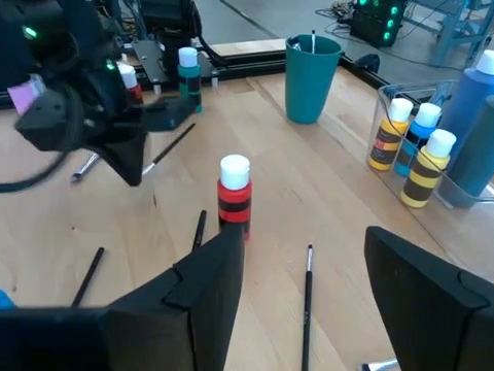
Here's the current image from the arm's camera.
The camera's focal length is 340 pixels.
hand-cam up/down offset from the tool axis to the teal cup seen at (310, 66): up 43 millimetres
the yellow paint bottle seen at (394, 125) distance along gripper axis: 336 millimetres
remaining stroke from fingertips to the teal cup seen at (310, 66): 422 millimetres
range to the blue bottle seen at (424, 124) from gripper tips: 373 millimetres
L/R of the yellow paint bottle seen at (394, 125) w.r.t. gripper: right
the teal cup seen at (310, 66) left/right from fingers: right 37 millimetres
